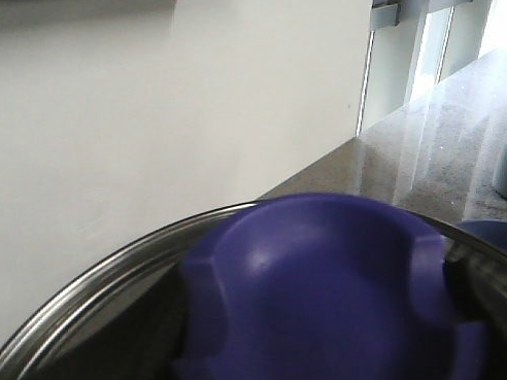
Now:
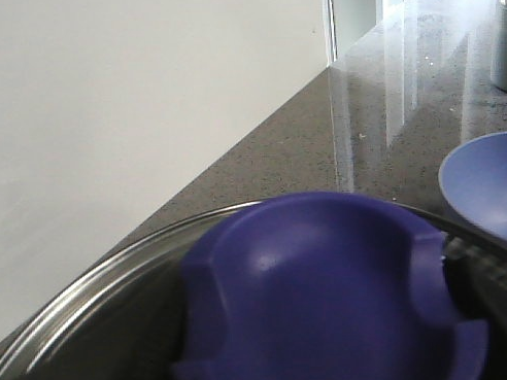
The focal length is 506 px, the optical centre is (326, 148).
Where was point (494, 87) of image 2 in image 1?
[493, 190]
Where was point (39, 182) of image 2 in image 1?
[116, 205]
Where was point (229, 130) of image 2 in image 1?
[261, 181]
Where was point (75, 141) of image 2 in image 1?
[149, 177]
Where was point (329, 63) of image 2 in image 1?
[356, 133]
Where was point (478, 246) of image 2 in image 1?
moved
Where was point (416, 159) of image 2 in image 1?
hidden
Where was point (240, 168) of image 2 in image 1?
hidden
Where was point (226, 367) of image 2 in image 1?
on the gripper
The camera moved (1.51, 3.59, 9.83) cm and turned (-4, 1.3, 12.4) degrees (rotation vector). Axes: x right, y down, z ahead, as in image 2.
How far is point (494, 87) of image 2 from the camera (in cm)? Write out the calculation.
Same point in image 1: (493, 190)
Lens distortion: small
With the camera's turn undone = (493, 190) rotated by (4, -1.3, -12.4) degrees = (482, 119)
Parallax in y = 119 - 87 = 32 px
Pixels from centre = 119 - 148 = -29 px
Depth = (focal length * move down - pixels from centre * move ahead) / parallax = (506 * 3.59 - (-29) * 9.83) / 32 = (1816.54 - (-285.07)) / 32 = 2101.61 / 32 = 65.7 cm
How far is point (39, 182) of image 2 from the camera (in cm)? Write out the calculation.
Same point in image 1: (116, 205)
Lens distortion: small
With the camera's turn undone = (116, 205) rotated by (4, -1.3, -12.4) degrees = (118, 215)
Parallax in x = 118 - 39 = 79 px
Pixels from centre = 118 - 326 = -208 px
Depth = (focal length * move right - pixels from centre * move ahead) / parallax = (506 * 1.51 - (-208) * 9.83) / 79 = (764.06 - (-2044.64)) / 79 = 2808.7 / 79 = 35.6 cm
